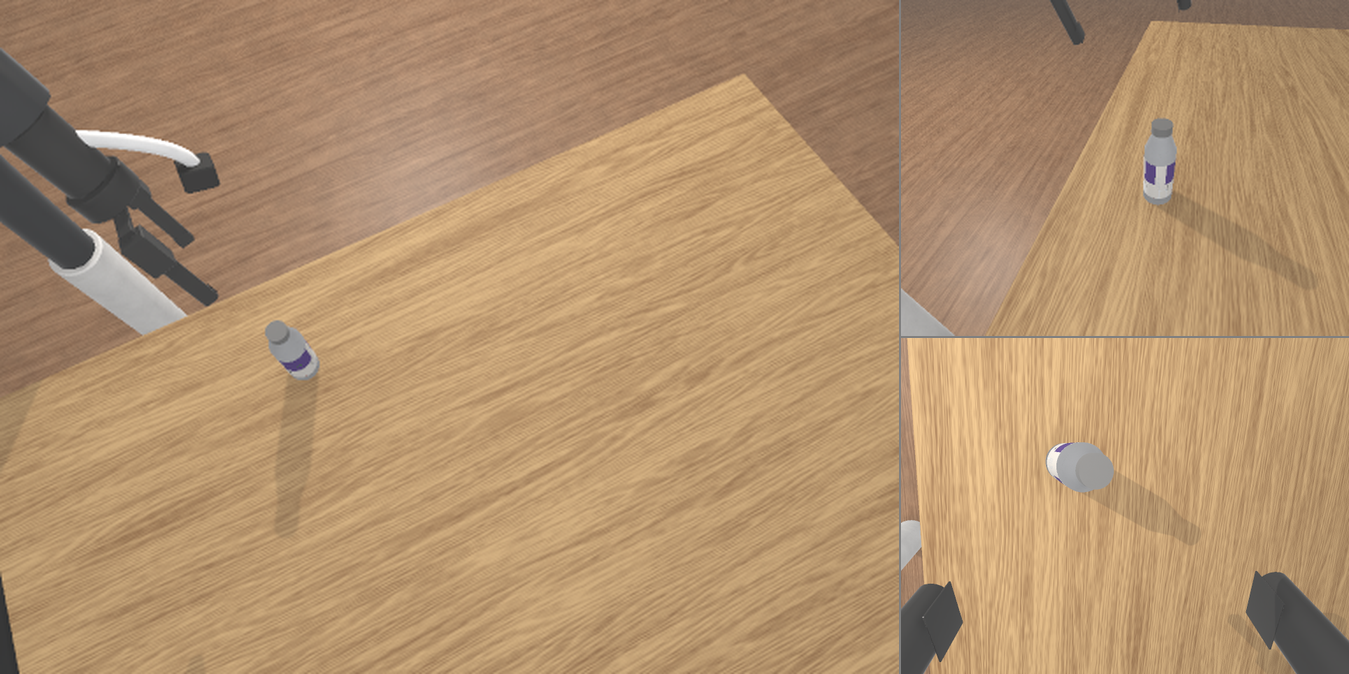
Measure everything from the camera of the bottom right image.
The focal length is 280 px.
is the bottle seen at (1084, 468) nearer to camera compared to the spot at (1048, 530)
yes
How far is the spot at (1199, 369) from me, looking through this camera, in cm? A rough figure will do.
41 cm from the camera.
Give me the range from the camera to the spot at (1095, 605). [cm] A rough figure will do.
42 cm or so.
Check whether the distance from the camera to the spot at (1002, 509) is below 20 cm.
no
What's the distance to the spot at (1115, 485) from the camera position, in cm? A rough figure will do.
Close to 39 cm.
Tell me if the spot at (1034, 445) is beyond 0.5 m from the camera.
no
